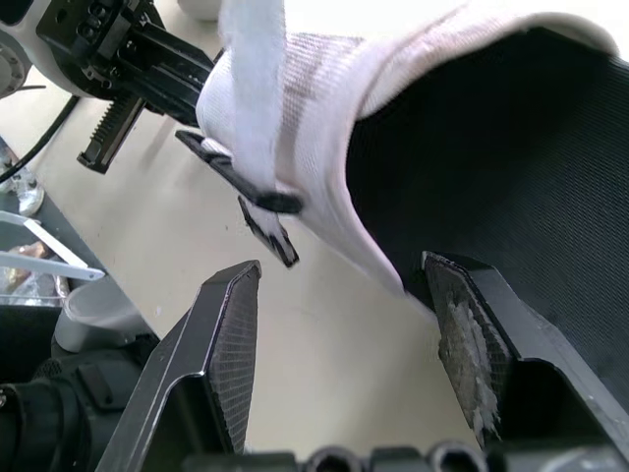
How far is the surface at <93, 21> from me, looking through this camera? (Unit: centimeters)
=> 15.8 centimetres
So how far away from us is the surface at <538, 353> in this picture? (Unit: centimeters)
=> 6.1 centimetres
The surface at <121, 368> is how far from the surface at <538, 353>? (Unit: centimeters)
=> 37.5 centimetres
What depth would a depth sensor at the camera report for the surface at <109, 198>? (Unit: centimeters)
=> 23.3 centimetres
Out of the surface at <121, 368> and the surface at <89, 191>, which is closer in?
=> the surface at <89, 191>
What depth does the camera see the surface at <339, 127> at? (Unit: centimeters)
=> 7.6 centimetres
